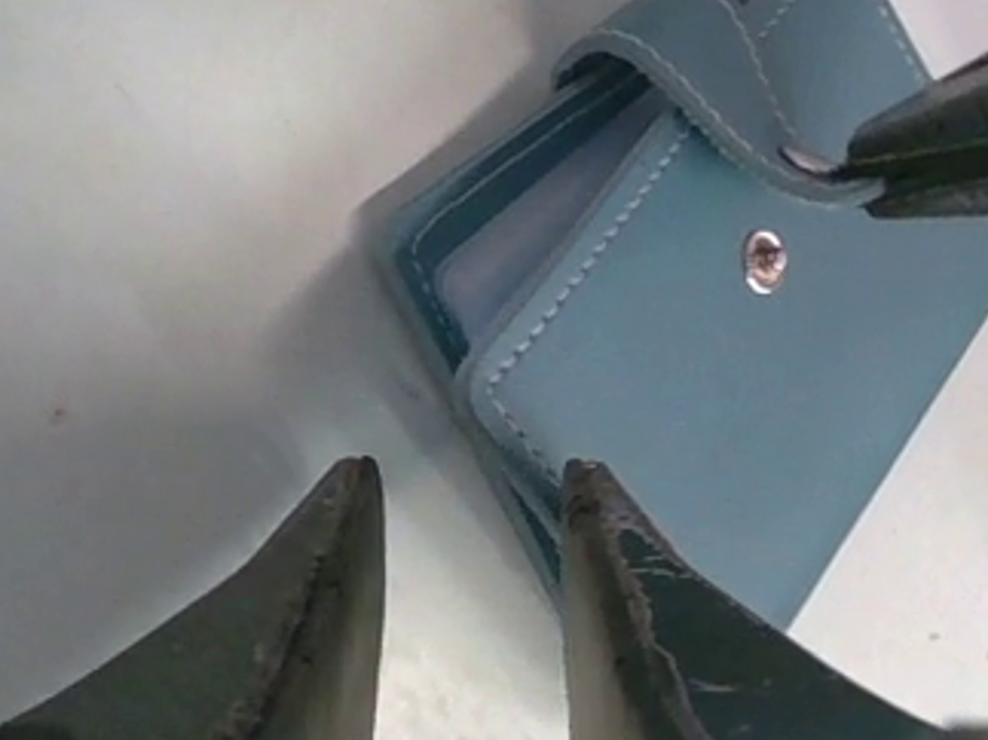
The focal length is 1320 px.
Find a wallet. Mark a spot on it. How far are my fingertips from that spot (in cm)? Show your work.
Where the fingertips would meet: at (470, 489), depth ~ 14.9 cm
Wallet: at (698, 328), depth ~ 17.2 cm
Forward = object depth - fingertip depth = 17.2 - 14.9 = 2.3 cm
Right of the fingertips ~ 3.0 cm
Down from the fingertips ~ -1.8 cm
Total distance = sqrt(forward**2 + right**2 + down**2) = sqrt(2.3**2 + 3.0**2 + (-1.8)**2) = 4.2 cm
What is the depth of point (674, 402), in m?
0.169
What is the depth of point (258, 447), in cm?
15.1
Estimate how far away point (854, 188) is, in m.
0.166
